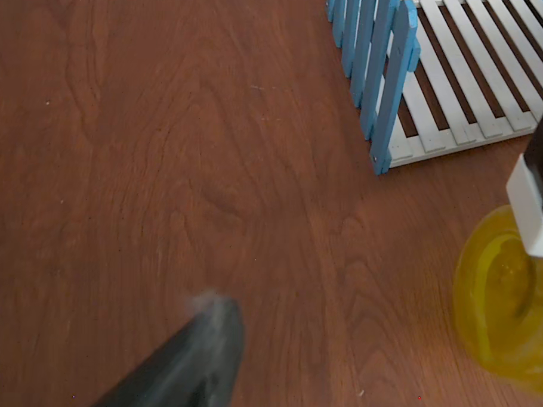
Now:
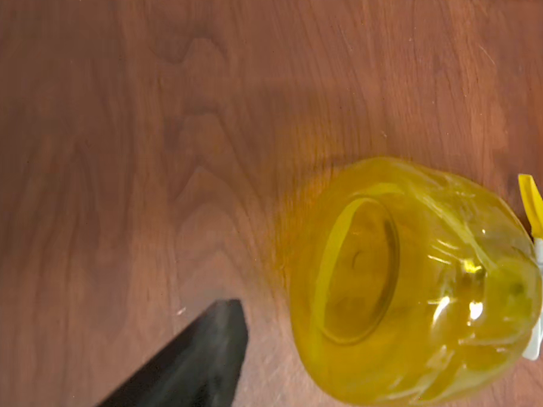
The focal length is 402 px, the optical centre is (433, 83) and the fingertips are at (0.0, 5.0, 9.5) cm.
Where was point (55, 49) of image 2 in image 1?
[282, 241]
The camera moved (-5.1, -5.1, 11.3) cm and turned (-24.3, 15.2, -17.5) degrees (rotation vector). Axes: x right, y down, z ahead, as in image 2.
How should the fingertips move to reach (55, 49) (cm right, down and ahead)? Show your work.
Match in image 1: (282, 241)
Lens distortion: small
Corrected for the turn = (282, 241) rotated by (24.3, -15.2, 17.5) degrees = (135, 0)
Shift in x = 135 - 55 = 80 px
Pixels from centre = 135 - 433 = -298 px
Depth = (focal length * move right - pixels from centre * move ahead) / shift = (402 * (-5.1) - (-298) * 11.3) / 80 = (-2050.2 - (-3367.4)) / 80 = 1317.2 / 80 = 16.5 cm
Right of the camera = (x - centre x) * depth / focal length = (55 - 433) * 16.5 / 402 = -15.5 cm
Down from the camera = (y - centre y) * depth / focal length = (49 - 83) * 16.5 / 402 = -1.4 cm
Offset = (right, down, depth) - fingertips = (-15.5, -1.4, 16.5) - (0.0, 5.0, 9.5) = (-15.5, -6.4, 7.0) cm
Between the fingers? no
